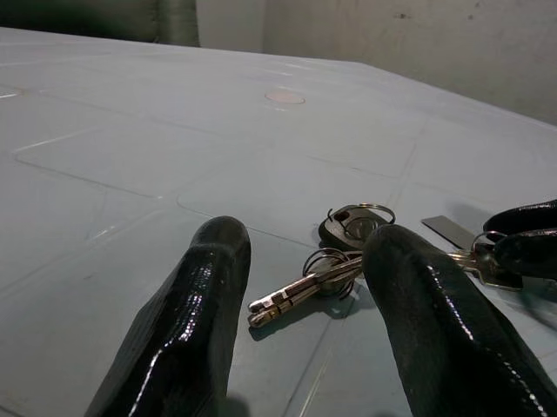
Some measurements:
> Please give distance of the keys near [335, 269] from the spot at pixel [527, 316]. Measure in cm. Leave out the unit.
8.4
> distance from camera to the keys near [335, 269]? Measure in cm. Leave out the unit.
14.3
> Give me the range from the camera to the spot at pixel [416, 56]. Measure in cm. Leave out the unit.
87.1
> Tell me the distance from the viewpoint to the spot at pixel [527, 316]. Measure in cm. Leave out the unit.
14.7
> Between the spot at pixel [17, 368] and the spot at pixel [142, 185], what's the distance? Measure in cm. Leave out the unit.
11.4
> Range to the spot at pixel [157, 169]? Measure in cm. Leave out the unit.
21.6
